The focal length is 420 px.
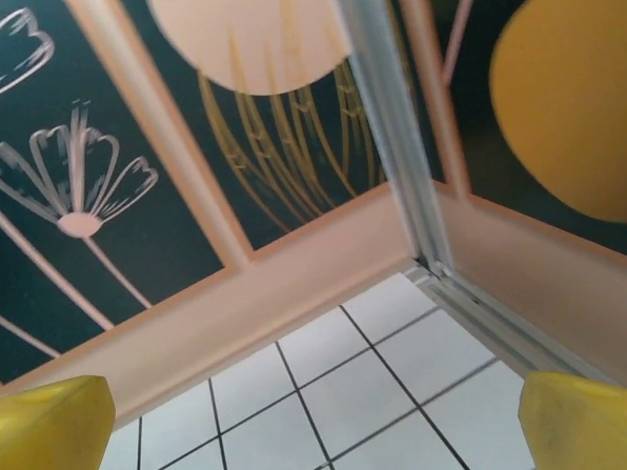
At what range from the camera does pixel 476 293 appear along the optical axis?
1.729ft

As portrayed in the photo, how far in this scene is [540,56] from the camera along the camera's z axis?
12.22 inches

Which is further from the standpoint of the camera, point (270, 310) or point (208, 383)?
point (270, 310)

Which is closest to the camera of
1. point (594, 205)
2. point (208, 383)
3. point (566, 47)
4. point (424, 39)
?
point (566, 47)

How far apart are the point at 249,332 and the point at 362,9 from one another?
43.4cm

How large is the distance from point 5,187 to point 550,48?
51.8 centimetres

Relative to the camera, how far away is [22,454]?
6.5 cm

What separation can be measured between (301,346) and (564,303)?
0.300 metres

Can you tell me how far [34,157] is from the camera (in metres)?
0.429

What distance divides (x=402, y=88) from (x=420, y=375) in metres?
0.327

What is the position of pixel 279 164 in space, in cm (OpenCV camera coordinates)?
(-4.3, -8.8, 52.1)

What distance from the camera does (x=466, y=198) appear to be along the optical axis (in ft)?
1.622

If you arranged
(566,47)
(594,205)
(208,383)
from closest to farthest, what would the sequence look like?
(566,47) < (594,205) < (208,383)

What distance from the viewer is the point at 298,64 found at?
0.488m

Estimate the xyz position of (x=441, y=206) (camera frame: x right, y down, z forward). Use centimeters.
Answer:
(17.1, -3.8, 56.0)

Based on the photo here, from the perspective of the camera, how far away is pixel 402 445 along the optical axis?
37.4cm

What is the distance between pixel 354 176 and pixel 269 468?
0.361m

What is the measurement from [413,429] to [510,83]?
0.317 metres

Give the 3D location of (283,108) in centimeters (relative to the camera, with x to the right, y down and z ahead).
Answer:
(-3.6, -15.1, 49.9)

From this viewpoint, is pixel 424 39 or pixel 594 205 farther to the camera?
pixel 424 39

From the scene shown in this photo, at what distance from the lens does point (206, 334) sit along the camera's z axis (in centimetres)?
56.8

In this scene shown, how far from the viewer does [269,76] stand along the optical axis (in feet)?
1.578

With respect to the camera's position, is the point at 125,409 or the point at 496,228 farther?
the point at 125,409
